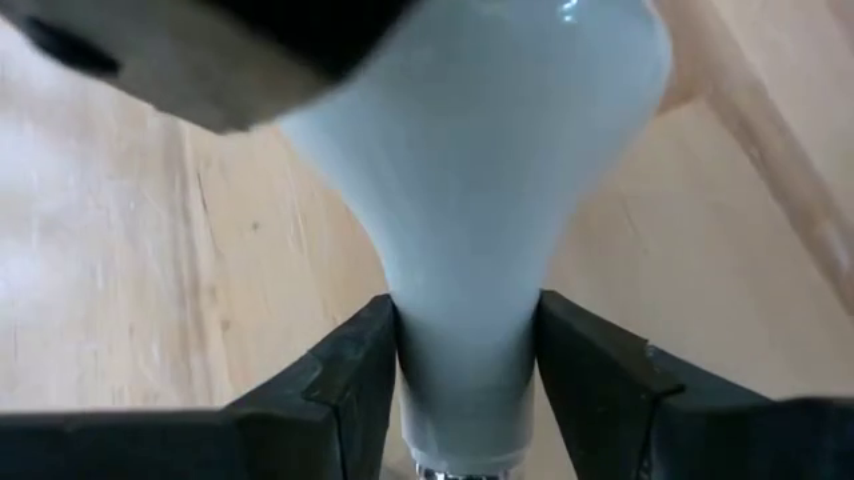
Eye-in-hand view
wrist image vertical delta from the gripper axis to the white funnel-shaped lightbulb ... up by 4.0 centimetres
